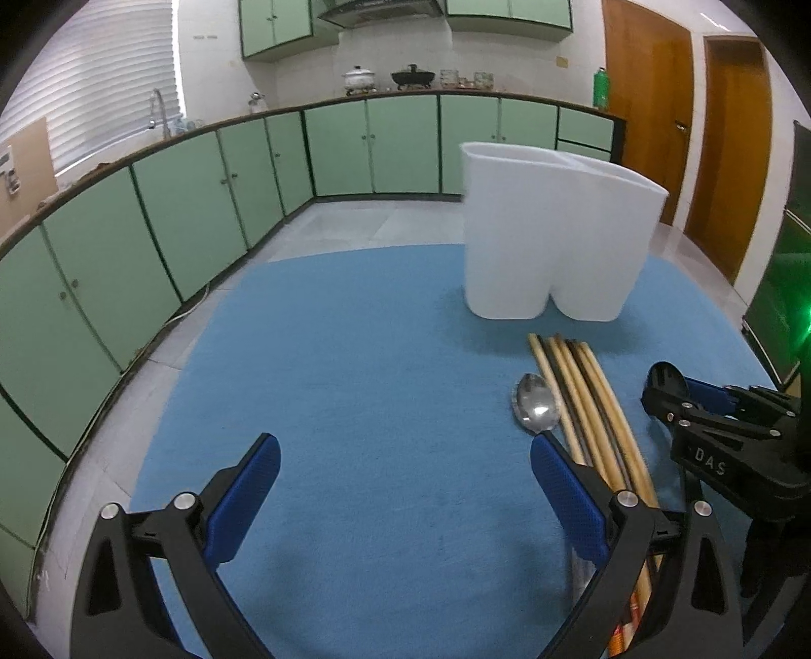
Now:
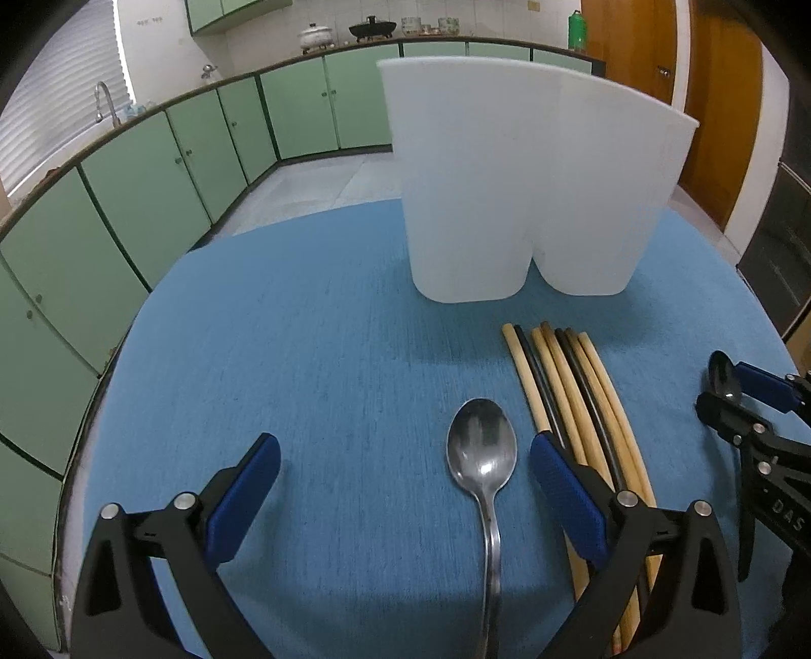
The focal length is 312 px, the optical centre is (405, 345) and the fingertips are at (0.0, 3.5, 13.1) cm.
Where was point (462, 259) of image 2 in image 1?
[505, 288]
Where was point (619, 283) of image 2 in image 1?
[613, 313]
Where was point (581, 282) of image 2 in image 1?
[585, 311]
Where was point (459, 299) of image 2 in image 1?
[499, 317]
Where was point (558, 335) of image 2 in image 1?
[567, 343]
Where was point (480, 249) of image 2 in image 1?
[517, 282]
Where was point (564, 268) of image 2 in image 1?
[574, 301]
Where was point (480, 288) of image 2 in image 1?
[515, 310]
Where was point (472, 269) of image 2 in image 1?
[510, 295]
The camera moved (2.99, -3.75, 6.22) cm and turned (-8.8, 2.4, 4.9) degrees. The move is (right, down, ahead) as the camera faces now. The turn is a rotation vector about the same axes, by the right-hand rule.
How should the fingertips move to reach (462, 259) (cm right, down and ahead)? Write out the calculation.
Same point in image 1: (505, 288)
Lens distortion: too large to triangulate
Estimated depth ≈ 14.3 cm
Right of the camera ≈ 2.7 cm
Down from the camera ≈ -4.1 cm
From the fingertips = (right, down, depth) - fingertips = (2.7, -4.1, 14.3) - (0.0, 3.5, 13.1) = (2.7, -7.6, 1.2) cm
Between the fingers? no
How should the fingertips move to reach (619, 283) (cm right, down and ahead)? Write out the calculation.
Same point in image 1: (613, 313)
Lens distortion: large, but it mostly cancels out here
Corrected for the turn = (613, 313) rotated by (8.8, -2.4, -4.9) degrees = (595, 248)
Parallax in y = 248 - 283 = -35 px
Pixels from centre = 248 - 345 = -97 px
Depth = (focal length * move down - pixels from centre * move ahead) / parallax = (312 * (-3.75) - (-97) * 6.22) / (-35) = (-1170 - (-603.34)) / (-35) = -566.66 / (-35) = 16.2 cm
Right of the camera ≈ 13.7 cm
Down from the camera ≈ -3.9 cm
From the fingertips = (right, down, depth) - fingertips = (13.7, -3.9, 16.2) - (0.0, 3.5, 13.1) = (13.7, -7.4, 3.1) cm
Between the fingers? no
